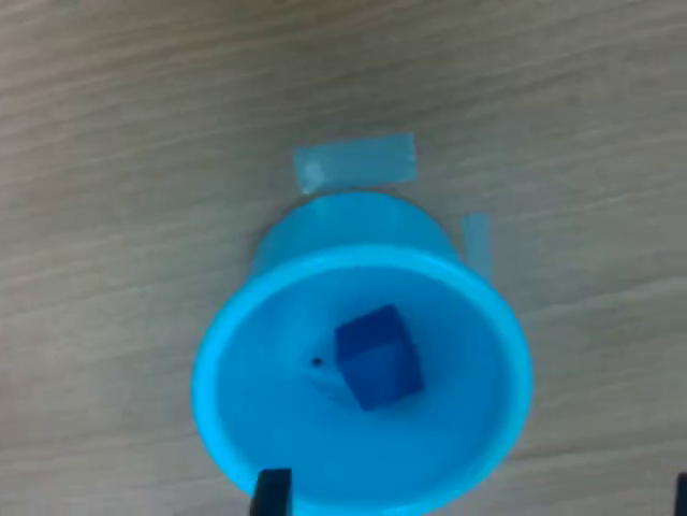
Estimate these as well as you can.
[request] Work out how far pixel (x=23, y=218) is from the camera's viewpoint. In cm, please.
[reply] roughly 24.6 cm
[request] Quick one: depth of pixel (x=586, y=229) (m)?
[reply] roughly 0.254 m
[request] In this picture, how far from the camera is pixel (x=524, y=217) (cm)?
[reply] roughly 25.1 cm
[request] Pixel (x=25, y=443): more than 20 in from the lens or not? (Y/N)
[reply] N
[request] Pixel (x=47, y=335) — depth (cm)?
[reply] roughly 26.7 cm
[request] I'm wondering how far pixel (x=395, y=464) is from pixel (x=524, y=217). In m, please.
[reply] roughly 0.103 m
